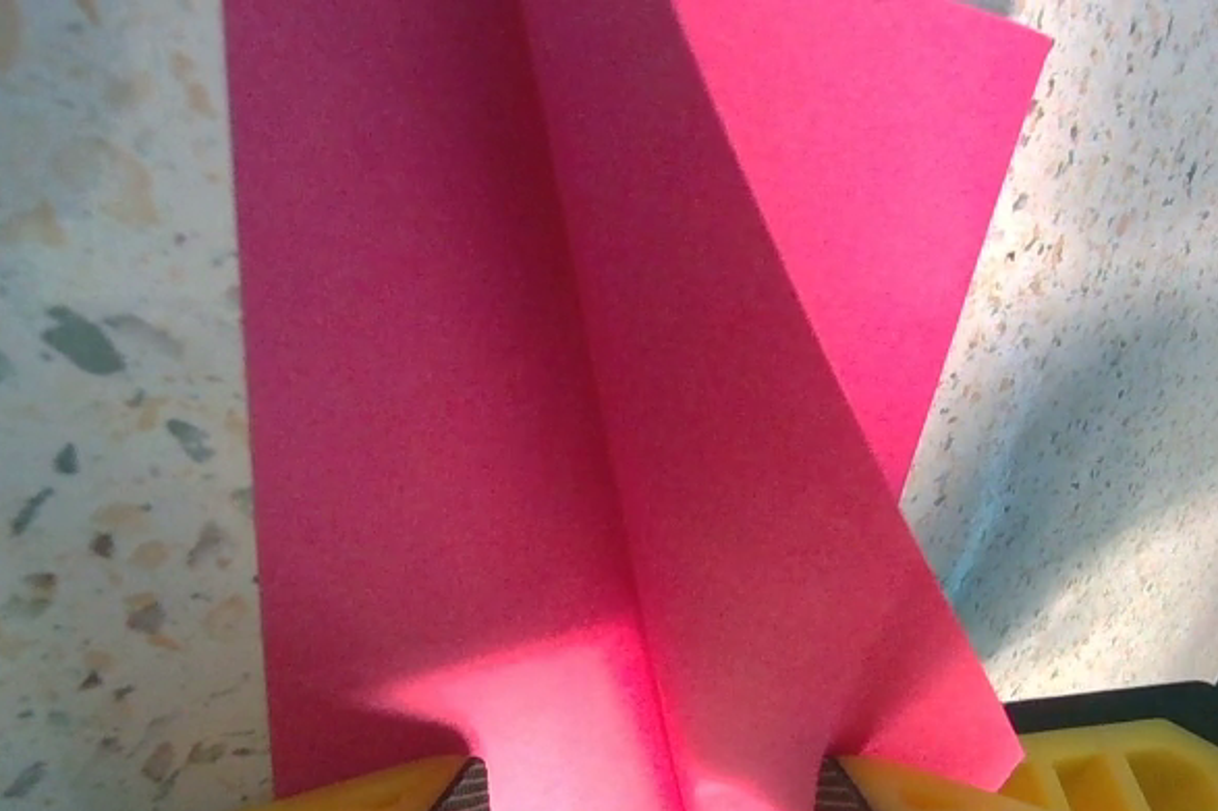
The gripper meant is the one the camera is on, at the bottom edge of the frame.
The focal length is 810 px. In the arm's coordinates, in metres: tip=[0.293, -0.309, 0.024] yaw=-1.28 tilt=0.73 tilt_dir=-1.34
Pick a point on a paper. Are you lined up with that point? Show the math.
Paper: pixel (596, 415)
Going straight down, the gripper lands at: (583, 734)
Gap right in the image ≈ 0.004 m
Gap up in the image ≈ 0.043 m
Image right, in the arm's axes = (cos(yaw), sin(yaw)) = (cos(-1.28), sin(-1.28)) = (0.287, -0.958)
Image up, in the arm's axes = (-sin(yaw), cos(yaw)) = (0.958, 0.287)
Move = gap right × image right + gap up × image up = 0.004 × (0.287, -0.958) + 0.043 × (0.958, 0.287) = (0.042, 0.009) m
Target = tip + move = (0.293, -0.309) + (0.042, 0.009) = (0.335, -0.300) m
Distance to move = √(0.042² + 0.009²) = 0.043 m
Lined up (within 0.02 m)? 0.043 ≥ 0.02, so no
